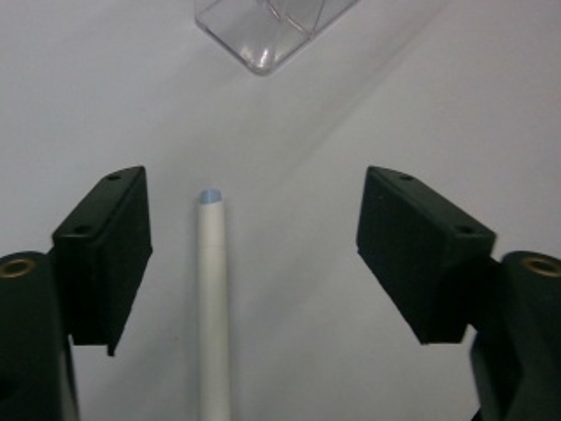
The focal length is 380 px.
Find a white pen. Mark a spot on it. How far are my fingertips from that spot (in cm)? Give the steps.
Where the fingertips would meet: pixel (264, 232), depth: about 11.2 cm
White pen: pixel (213, 297), depth: about 16.2 cm
Forward = object depth - fingertip depth = 16.2 - 11.2 = 5.0 cm
Right of the fingertips: about -1.7 cm
Down from the fingertips: about 3.1 cm
Total distance = sqrt(forward^2 + right^2 + down^2) = sqrt(5.0^2 + (-1.7)^2 + 3.1^2) = 6.1 cm
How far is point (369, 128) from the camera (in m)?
0.21
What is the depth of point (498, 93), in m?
0.22
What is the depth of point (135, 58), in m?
0.22
